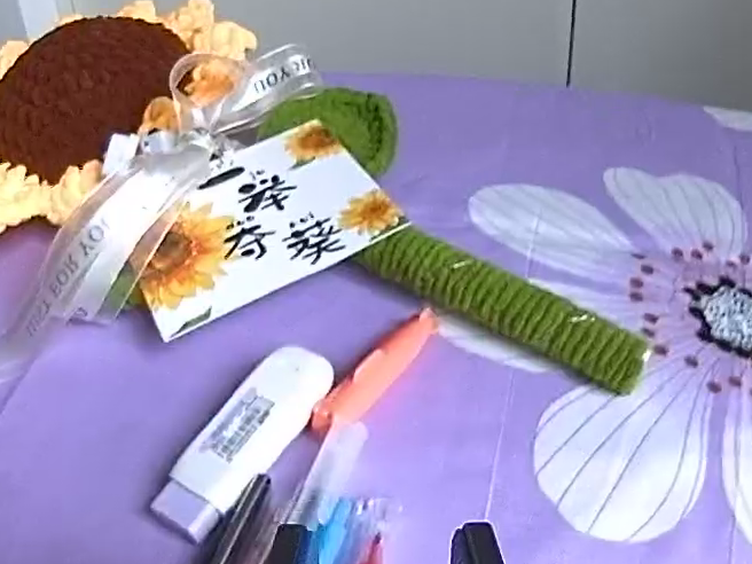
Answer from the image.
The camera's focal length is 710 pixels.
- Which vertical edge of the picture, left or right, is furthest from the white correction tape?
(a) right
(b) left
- (a)
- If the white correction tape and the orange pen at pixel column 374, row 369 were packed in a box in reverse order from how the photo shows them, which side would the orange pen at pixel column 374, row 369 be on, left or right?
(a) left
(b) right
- (a)
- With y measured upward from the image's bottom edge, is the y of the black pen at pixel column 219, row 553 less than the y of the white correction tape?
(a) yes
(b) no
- (a)
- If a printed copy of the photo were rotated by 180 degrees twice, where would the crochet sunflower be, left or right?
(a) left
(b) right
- (a)
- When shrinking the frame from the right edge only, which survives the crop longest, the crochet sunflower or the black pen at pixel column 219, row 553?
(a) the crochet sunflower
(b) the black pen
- (a)
